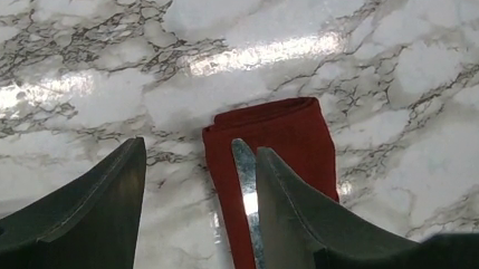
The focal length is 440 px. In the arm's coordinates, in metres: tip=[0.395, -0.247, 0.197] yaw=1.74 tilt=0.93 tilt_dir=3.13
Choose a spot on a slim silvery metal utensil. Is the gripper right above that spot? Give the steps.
Slim silvery metal utensil: pixel (243, 155)
Where the gripper would land: (150, 137)
Error right in the image: about 0.065 m
Error up in the image: about -0.013 m
Image right, in the arm's axes = (cos(yaw), sin(yaw)) = (cos(1.74), sin(1.74)) = (-0.168, 0.986)
Image up, in the arm's axes = (-sin(yaw), cos(yaw)) = (-0.986, -0.168)
Move = error right * image right + error up * image up = 0.065 * (-0.168, 0.986) + (-0.013) * (-0.986, -0.168) = (0.002, 0.066) m
New position = tip + move = (0.395, -0.247) + (0.002, 0.066) = (0.397, -0.181) m
Length of the move = sqrt(0.002^2 + 0.066^2) = 0.066 m
Lined up (within 0.02 m)? 0.066 >= 0.02, so no
